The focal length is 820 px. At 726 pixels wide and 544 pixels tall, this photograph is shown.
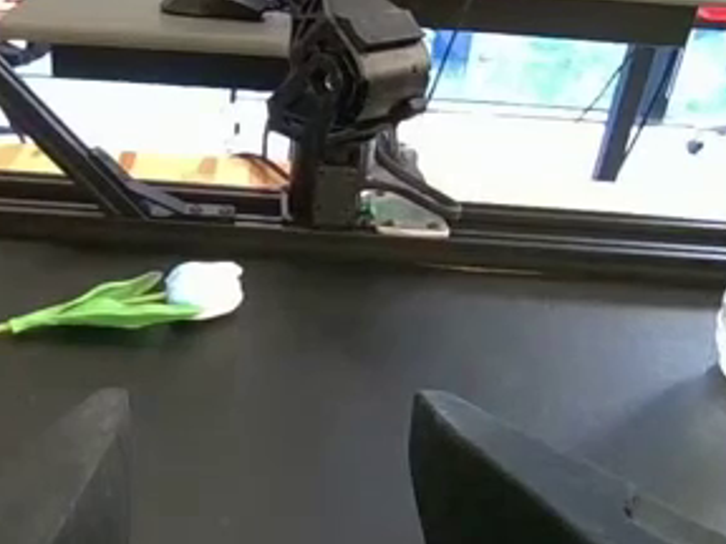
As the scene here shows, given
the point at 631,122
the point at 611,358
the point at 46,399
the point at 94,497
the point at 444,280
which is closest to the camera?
the point at 94,497

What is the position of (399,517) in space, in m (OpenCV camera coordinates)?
(0.015, 0.109, 0.368)

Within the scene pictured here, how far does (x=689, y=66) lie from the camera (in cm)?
362.7

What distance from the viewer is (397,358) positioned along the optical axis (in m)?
0.482

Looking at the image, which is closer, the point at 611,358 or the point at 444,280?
the point at 611,358

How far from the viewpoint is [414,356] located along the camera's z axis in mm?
487

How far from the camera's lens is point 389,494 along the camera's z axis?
38.0 cm

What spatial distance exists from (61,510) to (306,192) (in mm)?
511

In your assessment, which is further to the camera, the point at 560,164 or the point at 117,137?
the point at 560,164

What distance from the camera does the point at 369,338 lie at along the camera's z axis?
497 millimetres

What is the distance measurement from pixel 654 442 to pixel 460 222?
0.229 meters

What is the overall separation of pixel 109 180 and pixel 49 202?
60 millimetres

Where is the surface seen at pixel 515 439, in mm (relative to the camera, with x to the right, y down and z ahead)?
(16, 18, 92)

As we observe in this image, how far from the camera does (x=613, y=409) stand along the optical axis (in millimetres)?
469

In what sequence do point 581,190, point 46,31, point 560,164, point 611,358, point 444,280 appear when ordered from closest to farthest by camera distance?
point 611,358 < point 444,280 < point 581,190 < point 46,31 < point 560,164

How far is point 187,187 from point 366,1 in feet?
0.630

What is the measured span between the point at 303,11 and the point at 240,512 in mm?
328

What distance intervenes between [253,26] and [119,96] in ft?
0.550

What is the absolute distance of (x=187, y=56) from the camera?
2.825 feet

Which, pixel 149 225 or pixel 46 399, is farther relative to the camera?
pixel 149 225

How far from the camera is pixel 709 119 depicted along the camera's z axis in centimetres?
368.4

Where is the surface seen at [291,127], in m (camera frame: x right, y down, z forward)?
(-0.050, -0.097, 0.554)

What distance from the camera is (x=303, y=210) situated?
22.82 inches
